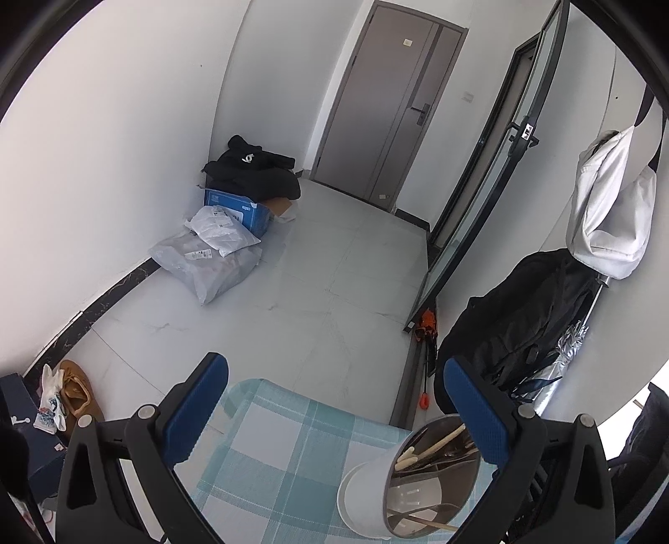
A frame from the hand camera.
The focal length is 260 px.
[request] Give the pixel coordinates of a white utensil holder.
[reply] (368, 498)
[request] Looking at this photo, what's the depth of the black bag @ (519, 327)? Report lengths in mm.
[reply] 373 millimeters
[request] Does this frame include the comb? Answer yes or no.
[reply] No
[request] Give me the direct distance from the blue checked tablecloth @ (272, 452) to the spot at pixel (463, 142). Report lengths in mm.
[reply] 2389 millimeters
